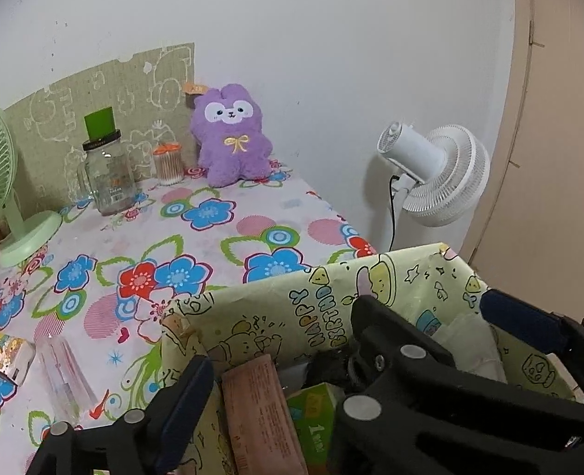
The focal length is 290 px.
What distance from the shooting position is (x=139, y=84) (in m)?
0.457

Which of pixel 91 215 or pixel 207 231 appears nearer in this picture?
pixel 207 231

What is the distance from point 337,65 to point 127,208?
1.807ft

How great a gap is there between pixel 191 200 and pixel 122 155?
154 millimetres

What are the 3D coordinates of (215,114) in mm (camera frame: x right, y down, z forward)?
(-139, -231, 479)

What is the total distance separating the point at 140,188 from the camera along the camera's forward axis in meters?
0.520

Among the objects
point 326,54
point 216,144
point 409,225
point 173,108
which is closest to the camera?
point 216,144

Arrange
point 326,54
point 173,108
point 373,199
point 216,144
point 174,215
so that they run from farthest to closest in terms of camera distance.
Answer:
1. point 373,199
2. point 326,54
3. point 173,108
4. point 216,144
5. point 174,215

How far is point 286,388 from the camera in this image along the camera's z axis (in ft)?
0.601

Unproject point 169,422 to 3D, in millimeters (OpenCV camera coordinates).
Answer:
(-36, 50, 62)

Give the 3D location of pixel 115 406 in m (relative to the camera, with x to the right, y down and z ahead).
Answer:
(-0.150, 0.131, 0.171)

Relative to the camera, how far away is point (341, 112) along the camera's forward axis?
0.667 meters

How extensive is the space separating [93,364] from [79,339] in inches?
1.72

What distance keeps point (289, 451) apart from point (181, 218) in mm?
366

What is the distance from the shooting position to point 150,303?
0.267 m

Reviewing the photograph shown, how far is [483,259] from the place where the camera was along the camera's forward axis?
3.415ft

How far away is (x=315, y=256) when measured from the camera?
329 millimetres

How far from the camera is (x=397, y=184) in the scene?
65.4 centimetres

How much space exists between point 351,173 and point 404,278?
0.638 m

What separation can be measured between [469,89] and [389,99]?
365mm

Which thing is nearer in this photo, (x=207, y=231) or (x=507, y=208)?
(x=207, y=231)

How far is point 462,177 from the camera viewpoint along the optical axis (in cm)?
54.3

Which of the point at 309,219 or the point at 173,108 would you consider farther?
the point at 173,108
